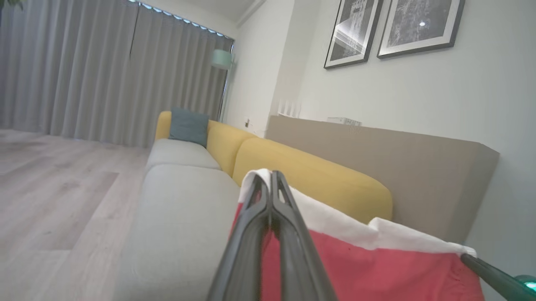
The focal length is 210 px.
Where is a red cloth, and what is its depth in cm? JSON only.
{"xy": [368, 271], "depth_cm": 20.4}
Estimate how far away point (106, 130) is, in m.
3.00
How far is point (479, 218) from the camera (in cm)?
78.0
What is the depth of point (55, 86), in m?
2.61
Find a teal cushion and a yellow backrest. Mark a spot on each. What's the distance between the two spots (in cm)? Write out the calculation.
Teal cushion: at (189, 125), depth ≈ 258.6 cm
Yellow backrest: at (314, 175), depth ≈ 85.4 cm
Difference across the image ≈ 129.1 cm
Depth difference = 258.6 - 85.4 = 173.2 cm
Straight-line distance = √(difference across the image² + depth difference²) = √(129.1² + 173.2²) = 216.0 cm
